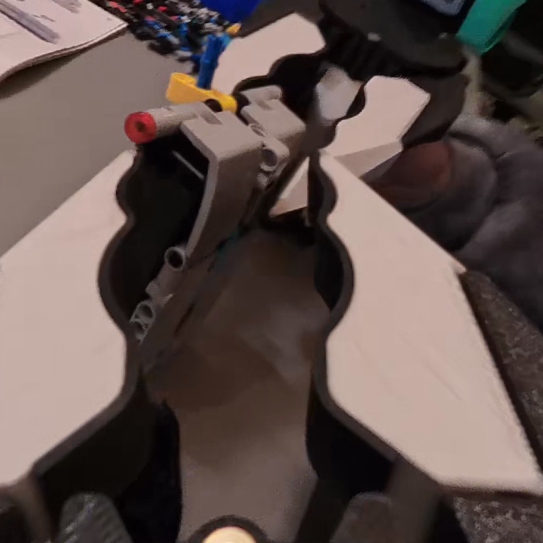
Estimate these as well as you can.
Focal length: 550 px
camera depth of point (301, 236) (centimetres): 35.7
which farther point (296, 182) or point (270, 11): point (270, 11)
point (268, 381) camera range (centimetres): 25.9
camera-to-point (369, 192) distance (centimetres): 11.4
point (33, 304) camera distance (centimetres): 8.5
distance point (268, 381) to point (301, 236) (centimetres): 12.4
